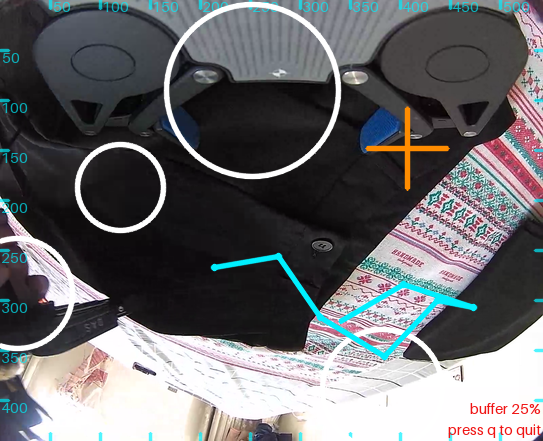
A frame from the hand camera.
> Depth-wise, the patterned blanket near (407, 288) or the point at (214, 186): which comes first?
point at (214, 186)
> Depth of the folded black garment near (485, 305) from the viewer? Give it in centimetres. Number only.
20.9
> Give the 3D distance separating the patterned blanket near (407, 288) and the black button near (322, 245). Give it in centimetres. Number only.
12.9
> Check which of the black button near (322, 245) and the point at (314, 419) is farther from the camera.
point at (314, 419)
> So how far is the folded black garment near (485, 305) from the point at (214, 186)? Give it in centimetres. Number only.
32.4
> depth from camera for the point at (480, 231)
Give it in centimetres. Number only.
18.4
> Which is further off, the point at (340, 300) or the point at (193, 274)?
point at (340, 300)
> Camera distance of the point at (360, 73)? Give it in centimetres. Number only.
5.8
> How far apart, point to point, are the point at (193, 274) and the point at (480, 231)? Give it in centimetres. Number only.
28.0
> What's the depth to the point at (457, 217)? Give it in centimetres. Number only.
18.6
